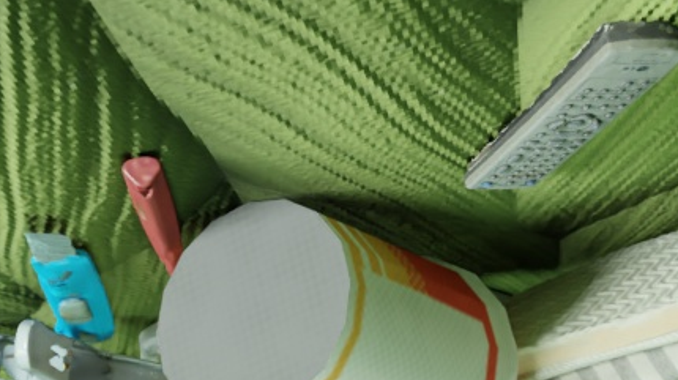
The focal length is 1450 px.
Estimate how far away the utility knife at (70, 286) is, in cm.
66.4
